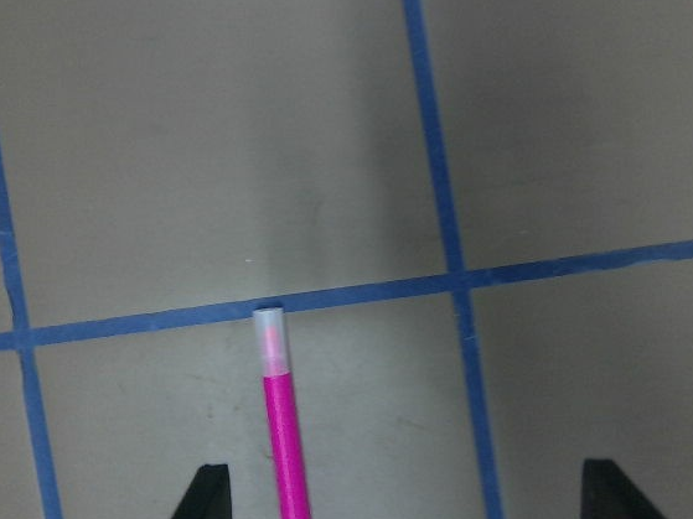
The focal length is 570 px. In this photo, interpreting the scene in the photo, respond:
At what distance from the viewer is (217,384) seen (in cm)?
31.9

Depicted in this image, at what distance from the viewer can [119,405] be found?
0.319 meters

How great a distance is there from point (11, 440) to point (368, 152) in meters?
0.254

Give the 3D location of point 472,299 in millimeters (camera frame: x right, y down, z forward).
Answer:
(70, 22, 319)

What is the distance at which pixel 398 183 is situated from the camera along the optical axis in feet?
1.041

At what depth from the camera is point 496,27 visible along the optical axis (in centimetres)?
31.6

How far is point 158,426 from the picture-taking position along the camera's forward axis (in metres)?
0.319

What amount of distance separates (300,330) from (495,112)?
0.161 metres

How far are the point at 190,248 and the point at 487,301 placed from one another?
167 millimetres

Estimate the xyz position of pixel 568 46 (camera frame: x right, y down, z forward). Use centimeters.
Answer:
(12.2, -11.7, 31.6)

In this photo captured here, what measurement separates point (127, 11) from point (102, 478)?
25.7cm

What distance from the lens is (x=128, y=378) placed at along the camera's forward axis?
0.319 m

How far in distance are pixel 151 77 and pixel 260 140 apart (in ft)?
0.223

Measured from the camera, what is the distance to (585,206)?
0.317 m

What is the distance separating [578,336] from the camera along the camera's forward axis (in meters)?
0.319

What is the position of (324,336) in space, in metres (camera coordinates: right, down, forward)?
(-0.012, 0.043, 0.319)

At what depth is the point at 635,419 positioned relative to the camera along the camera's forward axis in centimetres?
31.9

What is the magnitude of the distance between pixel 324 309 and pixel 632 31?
229 mm
